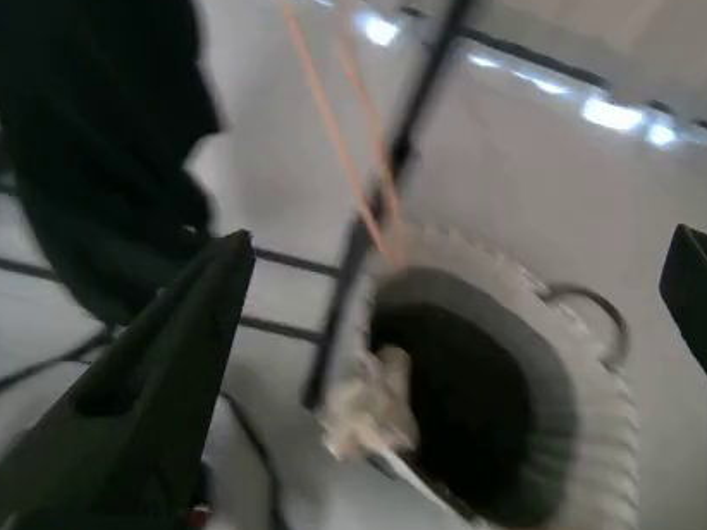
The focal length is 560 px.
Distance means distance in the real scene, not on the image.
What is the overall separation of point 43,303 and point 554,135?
45.68 inches

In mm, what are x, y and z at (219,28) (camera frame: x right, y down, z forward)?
(-298, -531, 1285)

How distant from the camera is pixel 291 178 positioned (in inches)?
47.96

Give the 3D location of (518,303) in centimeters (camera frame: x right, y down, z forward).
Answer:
(25.5, 6.0, 84.0)

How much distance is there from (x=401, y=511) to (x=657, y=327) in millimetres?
728

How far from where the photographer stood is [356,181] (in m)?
1.233

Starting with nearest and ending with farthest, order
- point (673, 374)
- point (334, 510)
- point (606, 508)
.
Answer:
point (606, 508) < point (334, 510) < point (673, 374)

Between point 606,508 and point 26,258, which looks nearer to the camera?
point 606,508

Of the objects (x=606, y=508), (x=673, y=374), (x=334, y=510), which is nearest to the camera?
(x=606, y=508)

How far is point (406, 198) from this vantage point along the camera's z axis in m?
1.246

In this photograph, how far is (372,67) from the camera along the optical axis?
1.308 meters

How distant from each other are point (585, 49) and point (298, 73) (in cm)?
69.7

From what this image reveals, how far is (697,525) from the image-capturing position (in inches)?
45.46

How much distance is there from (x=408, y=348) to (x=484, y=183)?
0.462 metres

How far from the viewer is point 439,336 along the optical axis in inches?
41.32

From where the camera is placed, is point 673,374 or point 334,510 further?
point 673,374

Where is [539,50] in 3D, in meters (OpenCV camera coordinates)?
(0.464, -0.535, 1.345)

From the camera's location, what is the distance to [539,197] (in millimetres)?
1292

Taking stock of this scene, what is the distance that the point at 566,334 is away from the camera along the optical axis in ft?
2.622

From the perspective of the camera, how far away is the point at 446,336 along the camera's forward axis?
1048 mm

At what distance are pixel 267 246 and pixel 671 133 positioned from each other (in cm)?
107.1

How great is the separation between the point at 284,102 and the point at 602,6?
74.3cm

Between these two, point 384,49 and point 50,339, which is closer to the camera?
point 50,339
